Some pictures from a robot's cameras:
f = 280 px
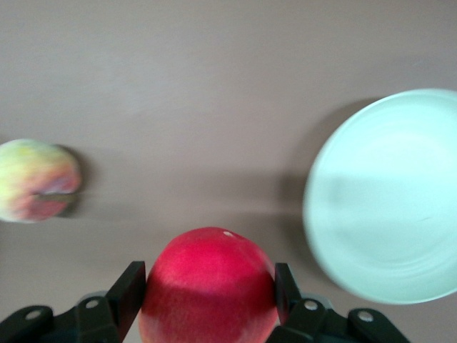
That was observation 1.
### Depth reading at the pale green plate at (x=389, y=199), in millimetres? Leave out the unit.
309

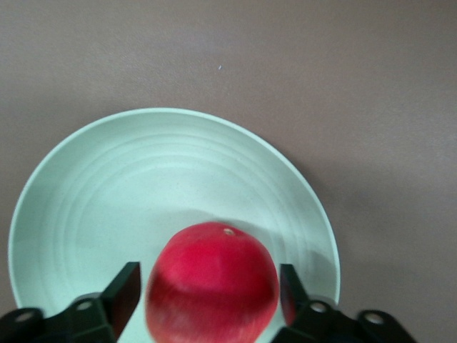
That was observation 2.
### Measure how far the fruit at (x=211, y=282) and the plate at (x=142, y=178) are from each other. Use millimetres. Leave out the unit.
103

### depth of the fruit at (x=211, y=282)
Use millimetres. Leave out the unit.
130

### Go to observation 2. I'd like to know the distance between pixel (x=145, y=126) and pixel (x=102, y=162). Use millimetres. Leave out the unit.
44

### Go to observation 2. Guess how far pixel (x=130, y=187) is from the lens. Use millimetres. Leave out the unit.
204

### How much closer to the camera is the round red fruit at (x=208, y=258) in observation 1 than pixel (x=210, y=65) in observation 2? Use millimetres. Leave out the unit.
54

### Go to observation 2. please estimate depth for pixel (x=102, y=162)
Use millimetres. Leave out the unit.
197

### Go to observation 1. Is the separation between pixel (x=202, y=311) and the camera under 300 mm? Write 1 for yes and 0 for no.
1

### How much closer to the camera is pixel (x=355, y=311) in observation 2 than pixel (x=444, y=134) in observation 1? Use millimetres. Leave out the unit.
88

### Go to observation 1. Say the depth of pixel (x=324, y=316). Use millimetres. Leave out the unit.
104

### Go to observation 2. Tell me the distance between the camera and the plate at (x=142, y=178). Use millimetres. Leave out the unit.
203

